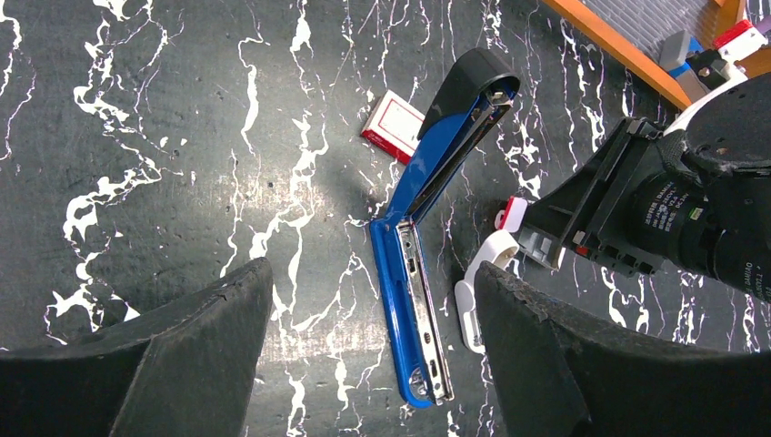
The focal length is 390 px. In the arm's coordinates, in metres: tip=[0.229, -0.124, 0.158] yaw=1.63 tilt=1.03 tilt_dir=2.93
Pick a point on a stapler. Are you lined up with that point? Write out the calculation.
Stapler: at (445, 146)
Going straight down, the gripper lands at: (291, 263)
Offset right in the picture ≈ 0.058 m
Offset up in the picture ≈ 0.064 m
Picture right, in the arm's axes = (cos(yaw), sin(yaw)) = (cos(1.63), sin(1.63)) = (-0.059, 0.998)
Picture up, in the arm's axes = (-sin(yaw), cos(yaw)) = (-0.998, -0.059)
Move = offset right · picture right + offset up · picture up = 0.058 · (-0.059, 0.998) + 0.064 · (-0.998, -0.059) = (-0.067, 0.054) m
Target = tip + move = (0.229, -0.124) + (-0.067, 0.054) = (0.162, -0.070) m
Length of the move = √((-0.067)² + 0.054²) = 0.086 m
Lined up (within 0.02 m)? 0.086 ≥ 0.02, so no
